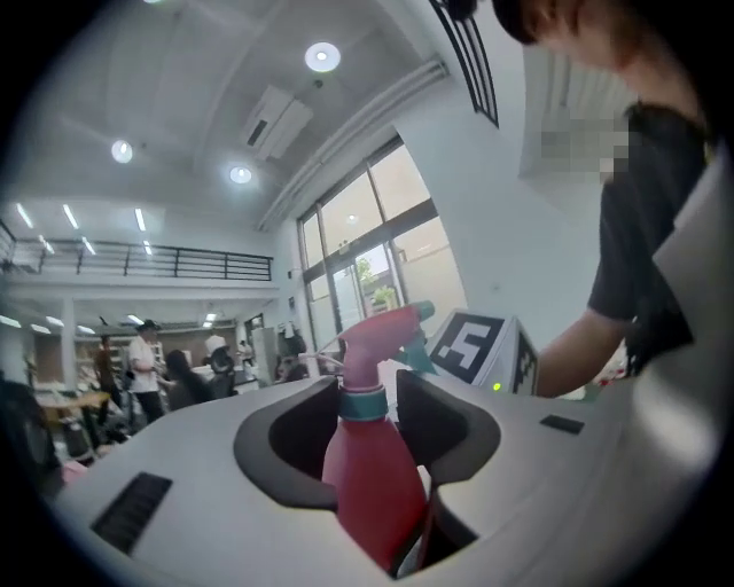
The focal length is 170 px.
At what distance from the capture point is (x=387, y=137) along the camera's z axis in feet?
8.297

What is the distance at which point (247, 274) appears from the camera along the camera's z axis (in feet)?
11.571

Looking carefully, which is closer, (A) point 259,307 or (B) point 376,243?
(B) point 376,243

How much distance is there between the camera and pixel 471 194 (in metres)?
1.771

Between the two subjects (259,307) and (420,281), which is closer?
(420,281)

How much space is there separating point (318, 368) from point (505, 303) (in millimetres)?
3676

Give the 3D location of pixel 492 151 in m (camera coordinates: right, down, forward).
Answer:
(1.552, -1.750, 1.526)

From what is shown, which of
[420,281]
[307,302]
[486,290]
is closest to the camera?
[486,290]

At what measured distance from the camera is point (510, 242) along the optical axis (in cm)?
156.9

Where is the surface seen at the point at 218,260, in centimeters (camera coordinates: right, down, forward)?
(-325.6, -67.1, 304.8)

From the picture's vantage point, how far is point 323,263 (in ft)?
11.615

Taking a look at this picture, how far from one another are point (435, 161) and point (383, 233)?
1345 mm

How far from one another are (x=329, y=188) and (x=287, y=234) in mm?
1467

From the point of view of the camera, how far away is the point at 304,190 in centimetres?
339.2

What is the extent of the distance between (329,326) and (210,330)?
132.95 inches

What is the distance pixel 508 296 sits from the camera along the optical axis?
1.614 meters

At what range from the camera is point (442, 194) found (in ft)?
6.545
